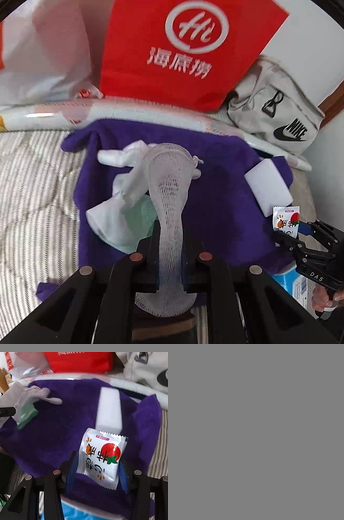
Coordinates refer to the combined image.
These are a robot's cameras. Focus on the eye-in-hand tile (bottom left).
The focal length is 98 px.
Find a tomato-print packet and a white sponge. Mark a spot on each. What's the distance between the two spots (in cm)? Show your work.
Tomato-print packet: pixel (101, 459), depth ≈ 10.3 cm
White sponge: pixel (109, 410), depth ≈ 13.1 cm
Gap across the image ≈ 6.0 cm
Depth gap = 13.1 − 10.3 = 2.8 cm
Distance = √(gap across the image² + depth gap²) = √(6.0² + 2.8²) = 6.6 cm
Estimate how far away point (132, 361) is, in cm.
18.2
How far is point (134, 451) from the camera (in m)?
0.133
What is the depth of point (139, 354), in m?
0.161
